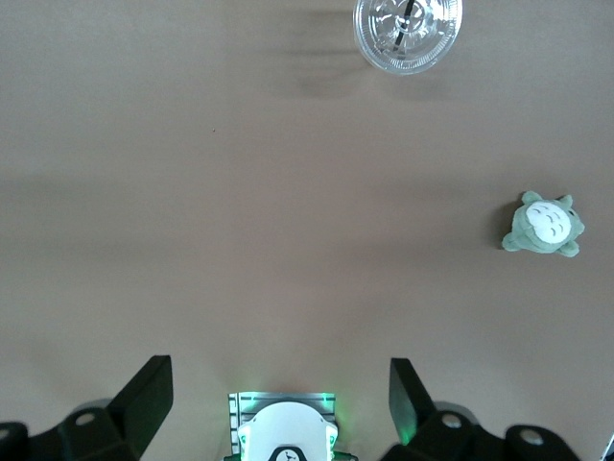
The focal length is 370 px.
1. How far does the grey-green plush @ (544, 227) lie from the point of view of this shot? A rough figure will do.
20 in
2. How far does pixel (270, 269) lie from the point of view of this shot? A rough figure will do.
23 in
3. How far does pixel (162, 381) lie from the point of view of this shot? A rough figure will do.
6 in
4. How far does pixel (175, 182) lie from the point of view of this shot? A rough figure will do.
21 in
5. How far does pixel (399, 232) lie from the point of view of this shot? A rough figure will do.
22 in
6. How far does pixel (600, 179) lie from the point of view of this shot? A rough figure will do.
22 in
